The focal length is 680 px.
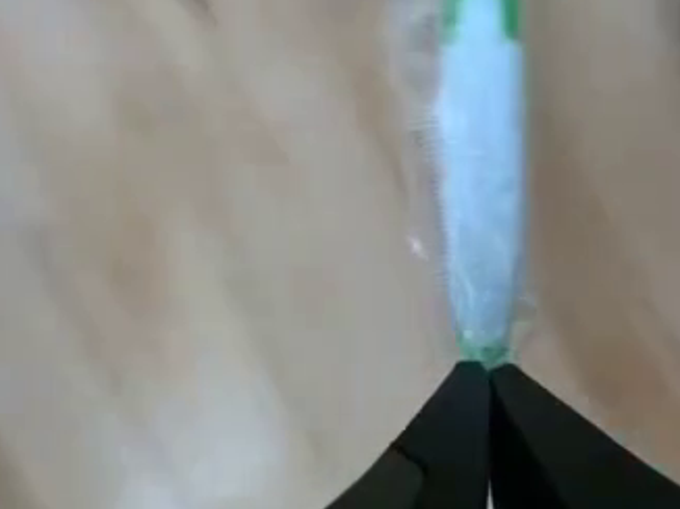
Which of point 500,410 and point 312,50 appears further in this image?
point 312,50

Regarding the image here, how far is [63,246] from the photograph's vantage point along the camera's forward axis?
0.224 m

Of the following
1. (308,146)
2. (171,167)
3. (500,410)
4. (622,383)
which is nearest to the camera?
(500,410)

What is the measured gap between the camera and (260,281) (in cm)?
18.8

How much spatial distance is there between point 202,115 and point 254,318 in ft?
0.186

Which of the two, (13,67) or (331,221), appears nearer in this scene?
(331,221)

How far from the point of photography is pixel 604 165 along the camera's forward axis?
0.438 feet

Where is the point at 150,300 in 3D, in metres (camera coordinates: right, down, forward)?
(-0.056, 0.014, 0.211)

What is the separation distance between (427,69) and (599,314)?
0.066 metres

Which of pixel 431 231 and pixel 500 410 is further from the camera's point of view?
pixel 431 231

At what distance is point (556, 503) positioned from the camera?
0.063m

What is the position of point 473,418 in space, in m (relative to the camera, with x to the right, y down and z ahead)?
(0.016, 0.020, 0.080)

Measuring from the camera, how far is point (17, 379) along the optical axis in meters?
0.258

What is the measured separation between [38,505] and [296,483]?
0.133 meters

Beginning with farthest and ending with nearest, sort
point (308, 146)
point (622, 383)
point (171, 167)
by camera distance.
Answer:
point (171, 167)
point (308, 146)
point (622, 383)

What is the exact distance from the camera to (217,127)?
0.180 m

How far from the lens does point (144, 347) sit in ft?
0.720

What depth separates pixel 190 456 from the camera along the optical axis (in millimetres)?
224

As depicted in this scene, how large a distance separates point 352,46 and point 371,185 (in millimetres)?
32

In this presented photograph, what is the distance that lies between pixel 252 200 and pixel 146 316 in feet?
0.195

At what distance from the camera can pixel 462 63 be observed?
0.455ft

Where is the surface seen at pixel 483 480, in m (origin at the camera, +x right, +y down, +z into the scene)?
(0.015, 0.023, 0.066)

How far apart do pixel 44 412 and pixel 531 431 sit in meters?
0.224
